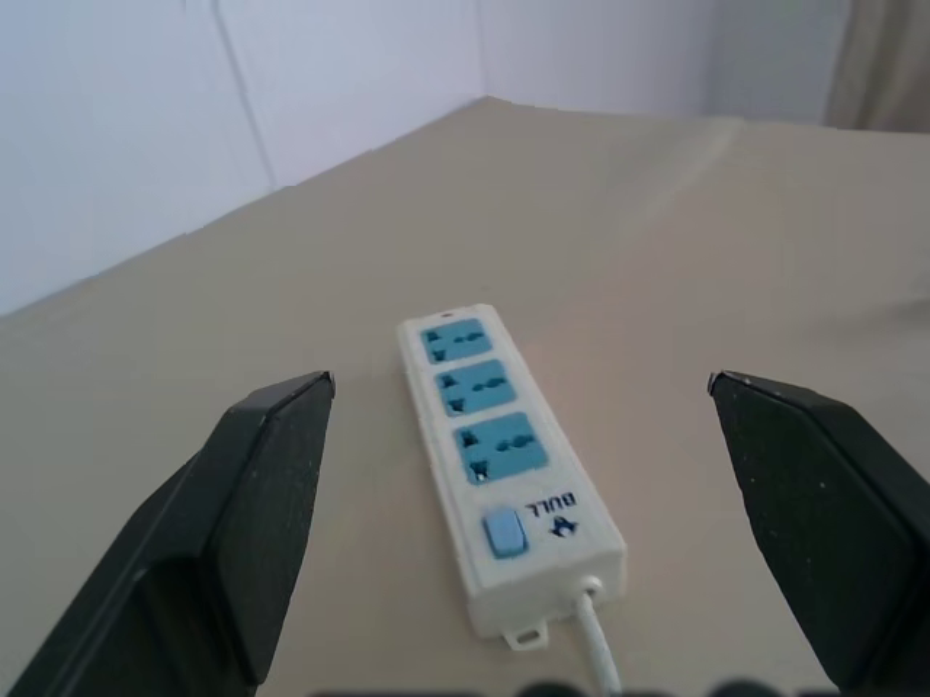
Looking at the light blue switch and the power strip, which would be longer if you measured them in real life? power strip
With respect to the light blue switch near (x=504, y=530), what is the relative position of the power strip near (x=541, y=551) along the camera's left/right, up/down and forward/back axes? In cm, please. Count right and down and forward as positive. [1.2, 0.6, -0.5]
